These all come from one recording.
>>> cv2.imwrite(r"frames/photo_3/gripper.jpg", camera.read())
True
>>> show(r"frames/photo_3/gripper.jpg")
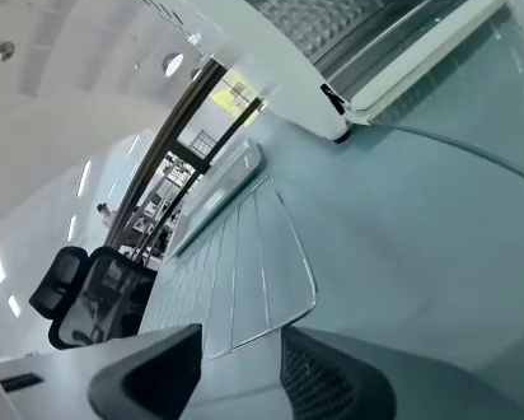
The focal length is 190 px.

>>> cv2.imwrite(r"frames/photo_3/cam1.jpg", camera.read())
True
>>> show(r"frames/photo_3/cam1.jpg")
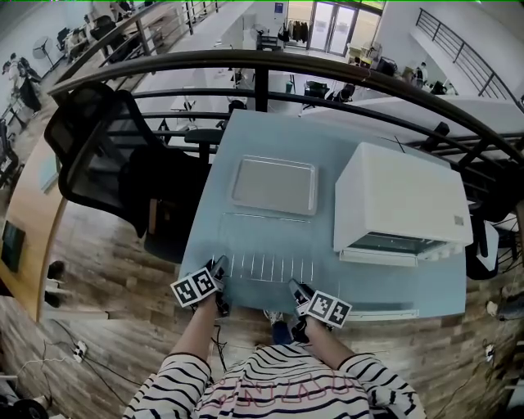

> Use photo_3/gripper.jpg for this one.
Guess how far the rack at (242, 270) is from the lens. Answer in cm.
Approximately 19.2 cm.
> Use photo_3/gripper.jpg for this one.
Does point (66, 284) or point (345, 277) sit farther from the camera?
The more distant is point (66, 284).
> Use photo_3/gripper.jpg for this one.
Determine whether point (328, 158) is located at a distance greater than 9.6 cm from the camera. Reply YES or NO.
YES
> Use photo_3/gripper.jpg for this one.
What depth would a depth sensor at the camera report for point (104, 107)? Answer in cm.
300.6 cm from the camera.
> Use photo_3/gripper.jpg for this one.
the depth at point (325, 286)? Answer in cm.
Point (325, 286) sits about 11.6 cm away.
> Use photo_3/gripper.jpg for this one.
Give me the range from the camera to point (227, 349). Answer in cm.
Point (227, 349) sits about 13.9 cm away.
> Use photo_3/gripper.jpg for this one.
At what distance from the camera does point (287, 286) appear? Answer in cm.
Depth: 13.9 cm.
